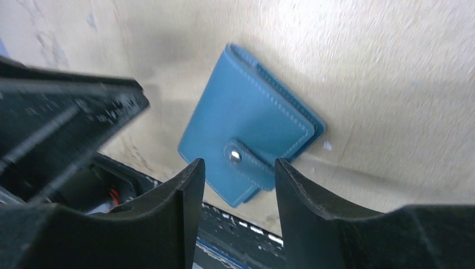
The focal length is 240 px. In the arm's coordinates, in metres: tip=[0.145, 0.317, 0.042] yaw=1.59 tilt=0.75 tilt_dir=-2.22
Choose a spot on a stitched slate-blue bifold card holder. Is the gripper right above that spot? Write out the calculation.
Stitched slate-blue bifold card holder: pixel (254, 126)
Going straight down, the gripper lands at: (247, 157)
Error right in the picture ≈ 0.001 m
Error up in the picture ≈ 0.020 m
Picture right, in the arm's axes = (cos(yaw), sin(yaw)) = (cos(1.59), sin(1.59)) = (-0.019, 1.000)
Picture up, in the arm's axes = (-sin(yaw), cos(yaw)) = (-1.000, -0.019)
Move = error right × picture right + error up × picture up = 0.001 × (-0.019, 1.000) + 0.020 × (-1.000, -0.019) = (-0.020, 0.001) m
New position = tip + move = (0.145, 0.317) + (-0.020, 0.001) = (0.125, 0.318) m
Length of the move = √((-0.020)² + 0.001²) = 0.02002 m
Lined up (within 0.02 m)? 0.02002 ≥ 0.02, so no
